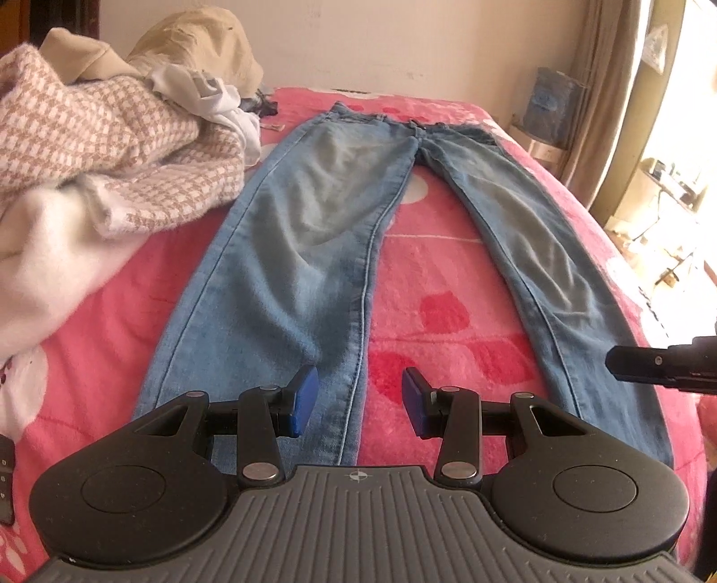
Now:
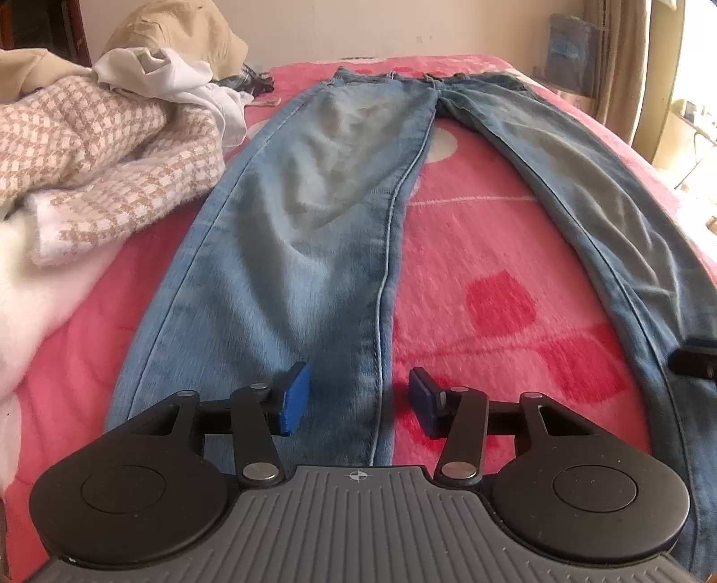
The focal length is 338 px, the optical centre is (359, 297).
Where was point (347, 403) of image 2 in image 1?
[336, 362]
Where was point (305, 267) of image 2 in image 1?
[307, 271]
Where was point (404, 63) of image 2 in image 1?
[393, 103]
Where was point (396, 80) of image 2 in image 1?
[384, 123]
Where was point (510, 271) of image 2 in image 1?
[453, 291]
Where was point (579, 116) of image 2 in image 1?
[538, 172]
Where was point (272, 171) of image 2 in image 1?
[281, 194]
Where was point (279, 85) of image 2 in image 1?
[281, 109]
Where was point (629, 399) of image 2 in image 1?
[535, 386]
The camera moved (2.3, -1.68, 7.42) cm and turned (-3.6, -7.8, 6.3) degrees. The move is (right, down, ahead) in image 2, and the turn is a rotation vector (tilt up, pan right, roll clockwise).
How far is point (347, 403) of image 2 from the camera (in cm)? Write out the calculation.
Same point in image 1: (336, 362)
Lens distortion: small
Corrected for the turn = (336, 362) rotated by (3.6, 7.8, -6.3) degrees = (388, 340)
Shift in y = 340 - 403 = -63 px
Pixels from centre = 340 - 297 = 43 px
Depth = (focal length * move down - pixels from centre * move ahead) / shift = (338 * (-1.68) - 43 * 7.42) / (-63) = (-567.84 - 319.06) / (-63) = -886.9 / (-63) = 14.1 cm
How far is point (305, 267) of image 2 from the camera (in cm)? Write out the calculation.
Same point in image 1: (307, 271)
Lens distortion: small
Corrected for the turn = (307, 271) rotated by (3.6, 7.8, -6.3) degrees = (349, 253)
Shift in x = 349 - 305 = 44 px
Pixels from centre = 349 - 359 = -10 px
Depth = (focal length * move right - pixels from centre * move ahead) / shift = (338 * 2.3 - (-10) * 7.42) / 44 = (777.4 - (-74.2)) / 44 = 851.6 / 44 = 19.4 cm
